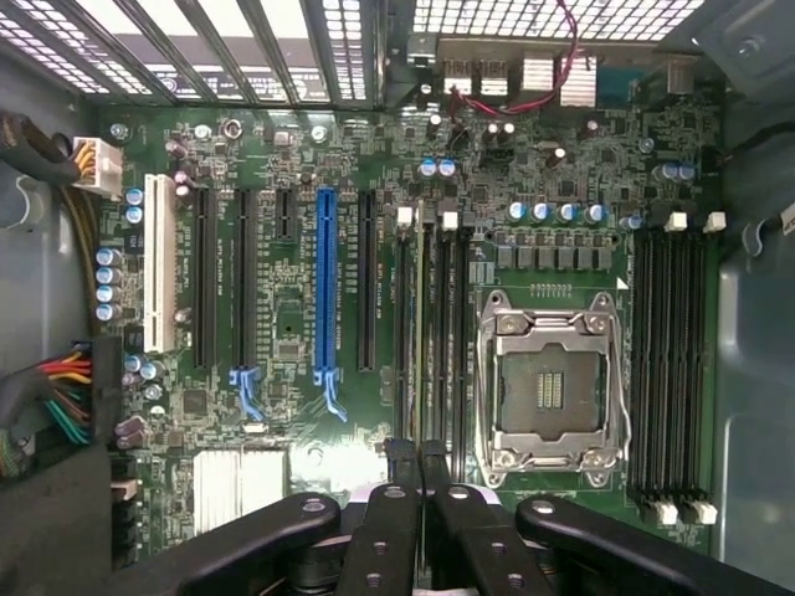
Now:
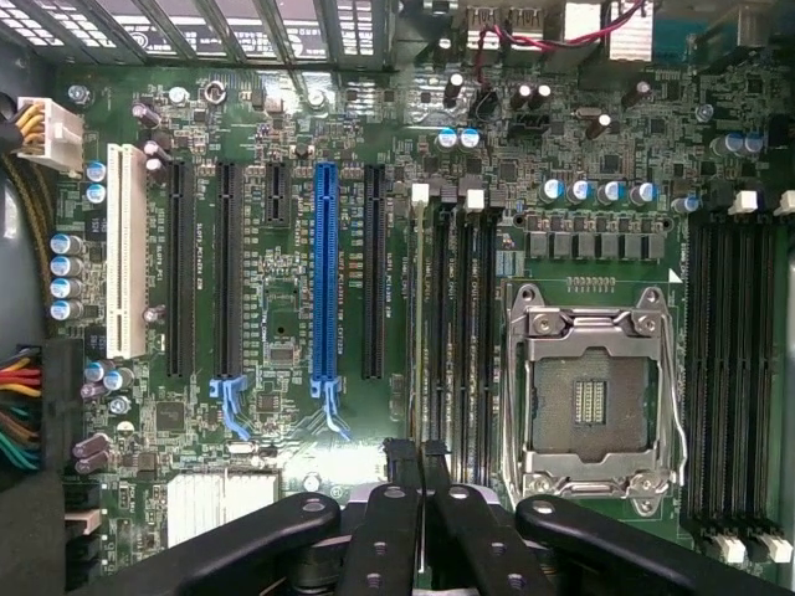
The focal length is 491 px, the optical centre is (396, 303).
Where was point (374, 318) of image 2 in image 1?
[366, 319]
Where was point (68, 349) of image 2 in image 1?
[112, 345]
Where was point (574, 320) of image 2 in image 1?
[535, 321]
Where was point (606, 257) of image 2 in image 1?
[563, 267]
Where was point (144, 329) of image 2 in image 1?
[174, 328]
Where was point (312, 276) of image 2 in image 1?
[314, 283]
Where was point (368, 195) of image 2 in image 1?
[361, 216]
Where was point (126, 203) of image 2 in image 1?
[159, 222]
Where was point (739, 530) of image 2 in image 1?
[674, 497]
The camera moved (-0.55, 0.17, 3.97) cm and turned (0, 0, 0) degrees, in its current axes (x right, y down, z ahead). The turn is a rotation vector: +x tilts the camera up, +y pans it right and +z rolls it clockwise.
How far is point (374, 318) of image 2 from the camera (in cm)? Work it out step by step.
In image 1: (366, 319)
Lens distortion: small
With the camera's turn undone = (366, 319) rotated by (0, 0, 0) degrees = (366, 319)
Disparity in x = 366 − 374 = -8 px, too small to triangulate
Estimated depth ≈ 21.0 cm
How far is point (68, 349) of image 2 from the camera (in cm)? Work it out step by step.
In image 1: (112, 345)
Lens distortion: small
With the camera's turn undone = (112, 345) rotated by (0, 0, 0) degrees = (112, 345)
Disparity in x = 112 − 68 = 44 px
Pixels from centre = 112 − 396 = -284 px
Depth = (focal length × move right − pixels from centre × move ahead) ÷ disparity = (491 × (-0.55) − (-284) × 3.97) ÷ 44 = (-270.05 − (-1127.48)) ÷ 44 = 857.43 ÷ 44 = 19.5 cm
